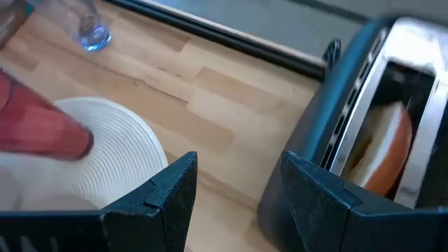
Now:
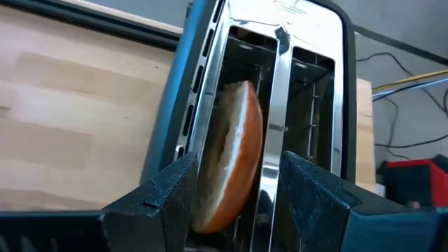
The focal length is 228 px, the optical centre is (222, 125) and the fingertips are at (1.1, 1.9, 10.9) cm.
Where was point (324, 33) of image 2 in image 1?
out of view
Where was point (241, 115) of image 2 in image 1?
[389, 130]
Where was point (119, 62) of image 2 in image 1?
[266, 82]
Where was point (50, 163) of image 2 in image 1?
[201, 145]
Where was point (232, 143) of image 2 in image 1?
[377, 151]
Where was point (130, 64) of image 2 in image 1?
[275, 85]
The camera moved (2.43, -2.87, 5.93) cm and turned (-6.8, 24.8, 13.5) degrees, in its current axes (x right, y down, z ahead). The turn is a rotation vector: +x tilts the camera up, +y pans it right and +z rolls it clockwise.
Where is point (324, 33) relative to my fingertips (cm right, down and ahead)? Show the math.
Same point in image 1: out of view, so can't triangulate
Estimated depth ≈ 16.3 cm
Right of the camera = (x - centre x) · depth / focal length = (324 - 222) · 16.3 / 228 = 7.3 cm
Down from the camera = (y - centre y) · depth / focal length = (33 - 125) · 16.3 / 228 = -6.6 cm
Offset = (right, down, depth) - fingertips = (7.3, -6.6, 16.3) - (1.1, 1.9, 10.9) = (6.2, -8.5, 5.4) cm
Between the fingers? no
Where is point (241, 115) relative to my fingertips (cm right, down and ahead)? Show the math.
Same point in image 1: (389, 130)
Lens distortion: small
Without the rotation = (389, 130) rotated by (6.8, -24.8, -13.5) degrees = (264, 82)
Disparity in y = 82 - 115 = -33 px
Pixels from centre = 82 - 125 = -43 px
Depth = (focal length · move down - pixels from centre · move ahead) / disparity = (228 · (-2.87) - (-43) · 5.93) / (-33) = (-654.36 - (-254.99)) / (-33) = -399.37 / (-33) = 12.1 cm
Right of the camera = (x - centre x) · depth / focal length = (241 - 222) · 12.1 / 228 = 1.0 cm
Down from the camera = (y - centre y) · depth / focal length = (115 - 125) · 12.1 / 228 = -0.5 cm
Offset = (right, down, depth) - fingertips = (1.0, -0.5, 12.1) - (1.1, 1.9, 10.9) = (-0.1, -2.4, 1.2) cm
Between the fingers? no
